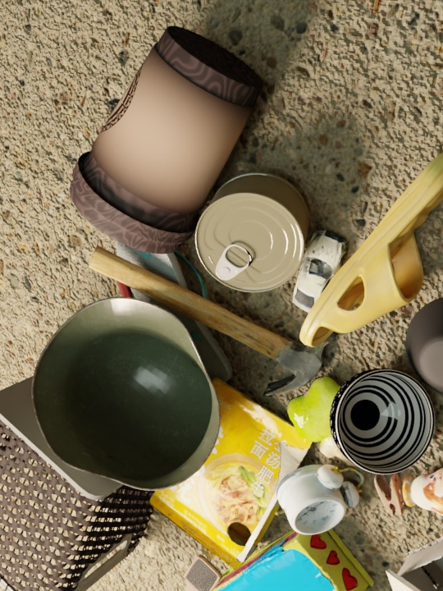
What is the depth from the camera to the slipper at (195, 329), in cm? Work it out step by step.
Edge pixels: (115, 242), (229, 379)
Real size across the view ~ 24.7 cm
Size in the image = sqrt((229 - 115)**2 + (379 - 242)**2) = 178 px
Focal length ~ 750 px
Distance from the camera = focal length * real size / size in the image = 750 * 24.7 / 178 = 104.1 cm
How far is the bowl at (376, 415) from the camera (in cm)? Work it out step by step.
Edge pixels: (382, 368), (382, 474)
Real size across the view ~ 12.5 cm
Size in the image = 474 - 368 = 106 px
Distance from the camera = focal length * real size / size in the image = 750 * 12.5 / 106 = 88.4 cm
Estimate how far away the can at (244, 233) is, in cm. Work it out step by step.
Edge pixels: (252, 172), (251, 292)
Real size across the view ~ 14.3 cm
Size in the image = sqrt((252 - 251)**2 + (292 - 172)**2) = 120 px
Distance from the camera = focal length * real size / size in the image = 750 * 14.3 / 120 = 89.4 cm
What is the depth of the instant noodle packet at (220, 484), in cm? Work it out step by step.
Edge pixels: (267, 409), (197, 541)
Real size across the view ~ 21.0 cm
Size in the image = sqrt((267 - 197)**2 + (541 - 409)**2) = 149 px
Distance from the camera = focal length * real size / size in the image = 750 * 21.0 / 149 = 105.7 cm
